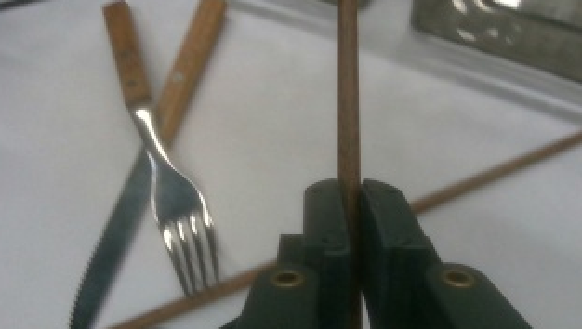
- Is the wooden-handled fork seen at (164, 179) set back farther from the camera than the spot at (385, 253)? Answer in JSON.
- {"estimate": true}
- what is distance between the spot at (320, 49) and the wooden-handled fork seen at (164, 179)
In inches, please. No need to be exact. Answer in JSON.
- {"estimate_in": 4}
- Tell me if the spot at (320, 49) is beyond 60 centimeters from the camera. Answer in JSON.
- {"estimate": false}
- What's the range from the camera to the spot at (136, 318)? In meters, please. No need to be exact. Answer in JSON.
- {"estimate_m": 0.17}
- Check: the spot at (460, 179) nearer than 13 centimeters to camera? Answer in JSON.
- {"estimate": false}
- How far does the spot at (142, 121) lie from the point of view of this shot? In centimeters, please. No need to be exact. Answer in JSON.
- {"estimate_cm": 22}
